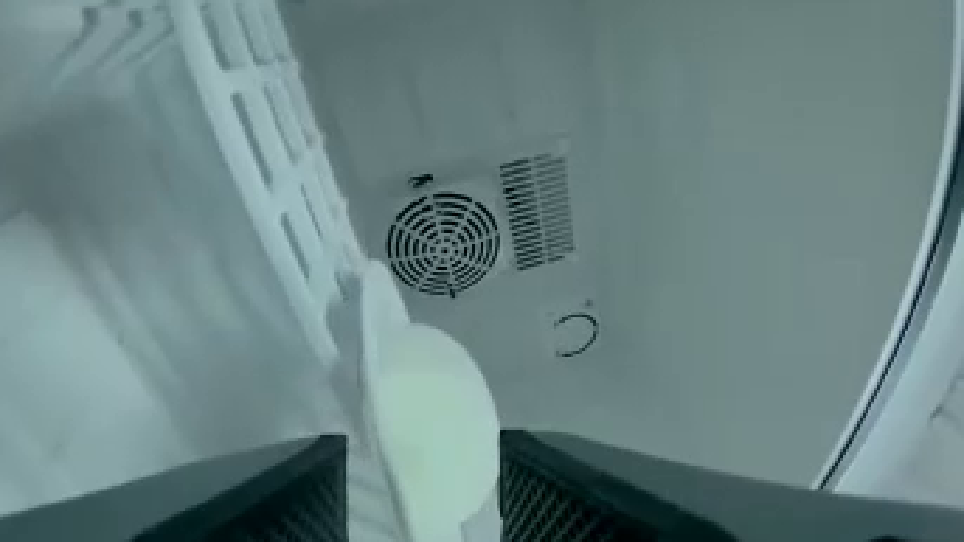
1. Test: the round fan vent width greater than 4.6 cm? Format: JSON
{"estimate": true}
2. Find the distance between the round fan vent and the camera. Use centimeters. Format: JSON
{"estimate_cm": 28.6}
